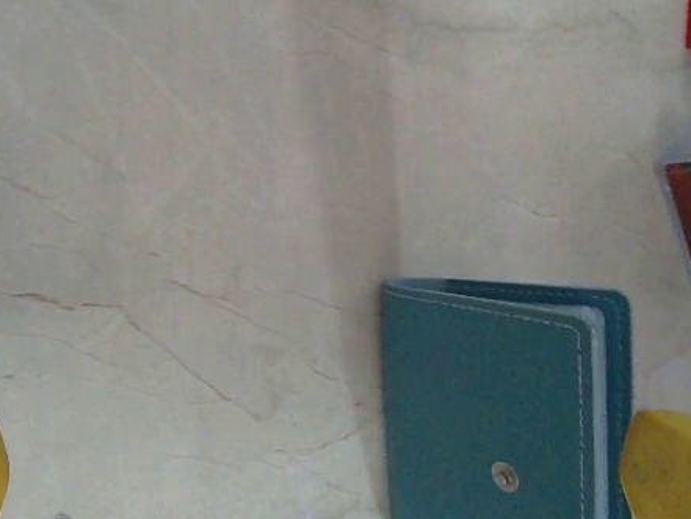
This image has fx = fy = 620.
Q: Which would the camera see as farther away: the holder at (499,457) or pixel (381,469)?
A: pixel (381,469)
Q: Which of pixel (207,203) and pixel (387,212) is at the greater distance from the camera?
A: pixel (387,212)
Q: For my depth test, please say which of pixel (176,110) and pixel (655,148) is the farther object.
A: pixel (655,148)
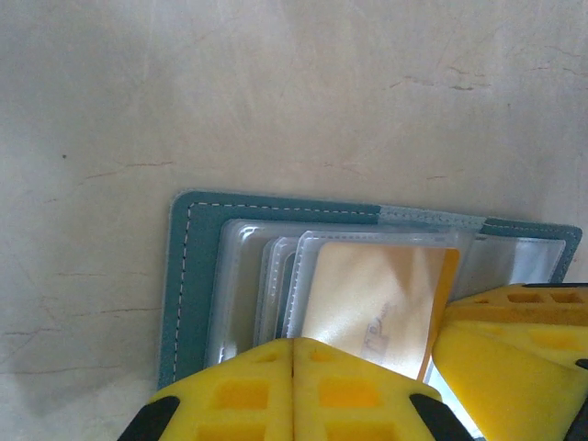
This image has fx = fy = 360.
Q: Which would the camera see as farther away: the yellow card at (377,303) or pixel (52,107)?
A: the yellow card at (377,303)
Q: Which of pixel (337,244) and pixel (31,47) is at the greater distance from the camera?
A: pixel (337,244)
Q: For my depth test, please say which of pixel (566,169) and pixel (122,89) is the farther object.
A: pixel (566,169)
